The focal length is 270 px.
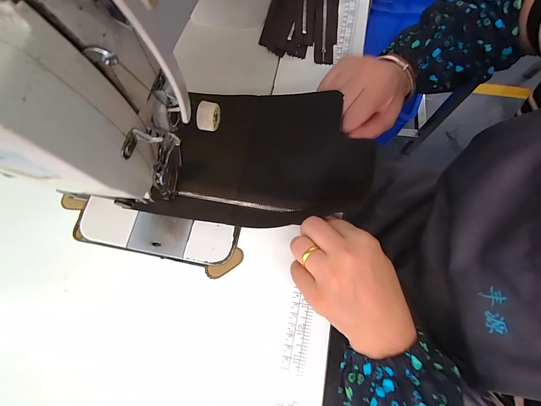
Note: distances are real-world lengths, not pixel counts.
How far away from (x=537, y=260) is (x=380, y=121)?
174 millimetres

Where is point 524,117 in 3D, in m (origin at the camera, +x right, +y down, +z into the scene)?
(0.234, -0.079, 0.245)

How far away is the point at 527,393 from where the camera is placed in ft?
0.64

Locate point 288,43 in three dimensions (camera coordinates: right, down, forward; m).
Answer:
(0.025, -0.220, 0.367)

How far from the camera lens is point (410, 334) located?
218mm

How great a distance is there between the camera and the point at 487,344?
0.23m

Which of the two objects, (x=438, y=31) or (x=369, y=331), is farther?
(x=438, y=31)

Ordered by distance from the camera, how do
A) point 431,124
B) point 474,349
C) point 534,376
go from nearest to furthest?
point 534,376, point 474,349, point 431,124

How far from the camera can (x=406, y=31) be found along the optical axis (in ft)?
1.06

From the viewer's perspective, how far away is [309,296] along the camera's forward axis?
0.724 ft

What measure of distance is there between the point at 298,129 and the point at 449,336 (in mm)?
299

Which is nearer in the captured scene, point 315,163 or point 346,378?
point 346,378

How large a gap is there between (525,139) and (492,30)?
164 millimetres

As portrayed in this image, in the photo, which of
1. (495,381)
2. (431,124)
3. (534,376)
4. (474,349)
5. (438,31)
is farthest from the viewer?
(431,124)

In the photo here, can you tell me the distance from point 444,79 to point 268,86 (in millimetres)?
212

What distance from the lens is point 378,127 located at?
0.932 ft

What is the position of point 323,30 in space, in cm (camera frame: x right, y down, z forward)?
(7.5, -24.4, 37.6)

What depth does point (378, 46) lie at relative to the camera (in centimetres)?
59.5

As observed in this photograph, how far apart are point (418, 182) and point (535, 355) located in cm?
32.4

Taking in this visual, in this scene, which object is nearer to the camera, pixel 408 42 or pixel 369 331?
pixel 369 331

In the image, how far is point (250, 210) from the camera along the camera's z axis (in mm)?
302

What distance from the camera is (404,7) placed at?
20.18 inches

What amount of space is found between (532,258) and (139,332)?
0.39 m
